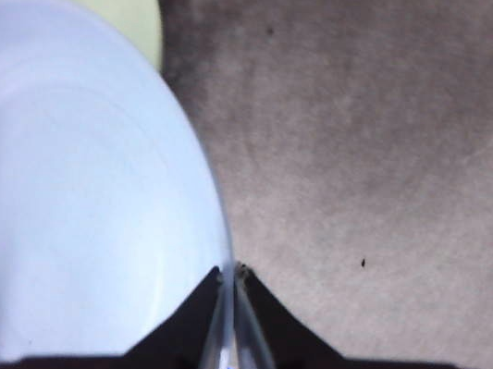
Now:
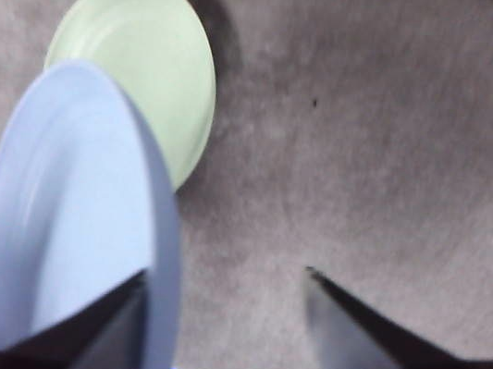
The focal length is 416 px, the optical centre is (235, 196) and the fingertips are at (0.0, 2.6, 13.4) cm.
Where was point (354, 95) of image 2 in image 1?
[311, 18]
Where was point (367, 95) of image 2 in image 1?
[325, 17]
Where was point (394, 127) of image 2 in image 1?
[355, 49]
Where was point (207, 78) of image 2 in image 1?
[151, 7]
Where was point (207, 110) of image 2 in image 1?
[155, 44]
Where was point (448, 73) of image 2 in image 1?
out of view
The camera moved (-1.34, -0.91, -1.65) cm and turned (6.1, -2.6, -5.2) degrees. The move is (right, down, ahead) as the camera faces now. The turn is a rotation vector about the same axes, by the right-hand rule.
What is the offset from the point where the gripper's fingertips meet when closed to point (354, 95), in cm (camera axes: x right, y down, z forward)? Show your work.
Same point in image 1: (311, 18)
Lens distortion: small
With the camera's turn undone = (311, 18) rotated by (-6.1, 2.6, 5.2) degrees = (341, 75)
Disparity in y = 75 − 95 = -20 px
Pixels from centre = 75 − 196 = -121 px
Depth = (focal length × move down − pixels from centre × move ahead) ÷ disparity = (416 × (-0.91) − (-121) × (-1.65)) ÷ (-20) = (-378.56 − 199.65) ÷ (-20) = -578.21 ÷ (-20) = 28.9 cm
Right of the camera = (x − centre x) × depth ÷ focal length = (354 − 235) × 28.9 ÷ 416 = 8.3 cm
Down from the camera = (y − centre y) × depth ÷ focal length = (95 − 196) × 28.9 ÷ 416 = -7.0 cm
Offset = (right, down, depth) − fingertips = (8.3, -7.0, 28.9) − (0.0, 2.6, 13.4) = (8.3, -9.6, 15.5) cm
Between the fingers? no
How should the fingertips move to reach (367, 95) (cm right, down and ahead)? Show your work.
Same point in image 1: (325, 17)
Lens distortion: small
With the camera's turn undone = (325, 17) rotated by (-6.1, 2.6, 5.2) degrees = (355, 75)
Disparity in y = 75 − 95 = -20 px
Pixels from centre = 75 − 196 = -121 px
Depth = (focal length × move down − pixels from centre × move ahead) ÷ disparity = (416 × (-0.91) − (-121) × (-1.65)) ÷ (-20) = (-378.56 − 199.65) ÷ (-20) = -578.21 ÷ (-20) = 28.9 cm
Right of the camera = (x − centre x) × depth ÷ focal length = (367 − 235) × 28.9 ÷ 416 = 9.2 cm
Down from the camera = (y − centre y) × depth ÷ focal length = (95 − 196) × 28.9 ÷ 416 = -7.0 cm
Offset = (right, down, depth) − fingertips = (9.2, -7.0, 28.9) − (0.0, 2.6, 13.4) = (9.2, -9.6, 15.5) cm
Between the fingers? no
